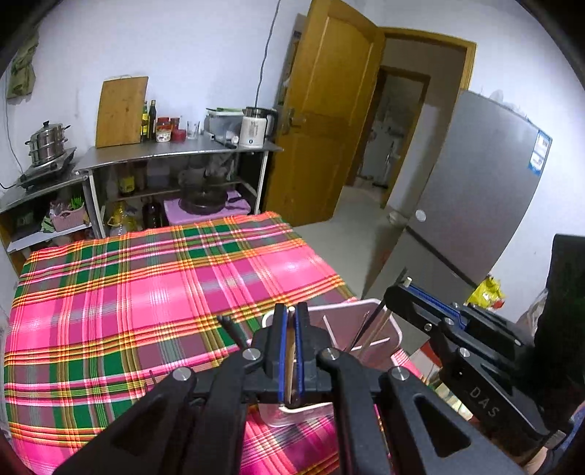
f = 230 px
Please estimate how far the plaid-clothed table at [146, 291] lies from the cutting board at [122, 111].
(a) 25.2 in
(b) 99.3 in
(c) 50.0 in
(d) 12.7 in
(c)
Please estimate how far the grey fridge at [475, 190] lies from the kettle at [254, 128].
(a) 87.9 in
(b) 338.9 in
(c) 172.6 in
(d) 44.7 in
(d)
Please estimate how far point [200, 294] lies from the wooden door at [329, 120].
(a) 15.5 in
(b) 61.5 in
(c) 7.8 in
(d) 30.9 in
(b)
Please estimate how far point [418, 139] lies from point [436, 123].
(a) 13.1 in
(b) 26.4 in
(a)
